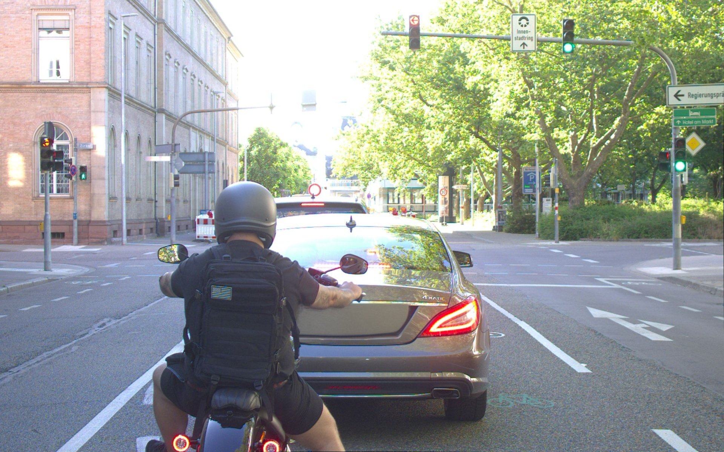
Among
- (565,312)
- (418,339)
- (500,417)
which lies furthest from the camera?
(565,312)

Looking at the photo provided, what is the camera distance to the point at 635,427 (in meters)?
9.00

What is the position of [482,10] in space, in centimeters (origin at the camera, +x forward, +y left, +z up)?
(5271, -501, 855)

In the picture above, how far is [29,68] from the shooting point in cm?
4838

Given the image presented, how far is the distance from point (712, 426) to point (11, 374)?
6.42m

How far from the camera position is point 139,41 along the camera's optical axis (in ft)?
176

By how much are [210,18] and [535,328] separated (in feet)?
203

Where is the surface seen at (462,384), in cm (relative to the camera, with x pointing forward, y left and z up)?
(795, -63, -100)

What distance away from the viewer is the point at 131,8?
2020 inches

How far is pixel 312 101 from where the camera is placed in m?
51.9

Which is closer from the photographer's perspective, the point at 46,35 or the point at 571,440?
the point at 571,440

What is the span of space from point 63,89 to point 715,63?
24.8 meters

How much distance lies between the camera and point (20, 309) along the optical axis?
763 inches

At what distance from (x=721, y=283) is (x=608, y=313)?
7.14 m

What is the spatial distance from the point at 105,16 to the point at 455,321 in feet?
138

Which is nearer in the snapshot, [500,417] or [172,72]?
[500,417]

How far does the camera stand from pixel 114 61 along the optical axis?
4825 cm

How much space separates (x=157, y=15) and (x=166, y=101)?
14.8 feet

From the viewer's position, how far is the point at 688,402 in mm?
10183

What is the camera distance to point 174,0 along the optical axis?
199 feet

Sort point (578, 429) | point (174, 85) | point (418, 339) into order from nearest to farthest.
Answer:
point (418, 339) < point (578, 429) < point (174, 85)

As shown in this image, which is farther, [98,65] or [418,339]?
[98,65]

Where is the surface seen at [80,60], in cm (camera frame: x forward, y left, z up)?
(4861, 1048, 601)
